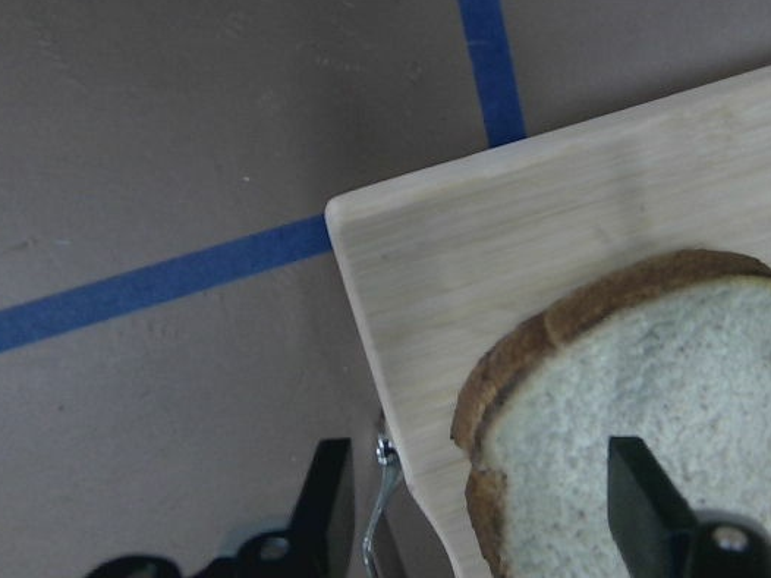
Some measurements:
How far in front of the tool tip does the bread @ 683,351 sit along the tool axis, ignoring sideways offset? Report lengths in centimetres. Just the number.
1.3
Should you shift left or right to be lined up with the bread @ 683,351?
right
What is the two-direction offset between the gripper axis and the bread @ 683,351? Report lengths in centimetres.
5.2 to the right, 2.5 up
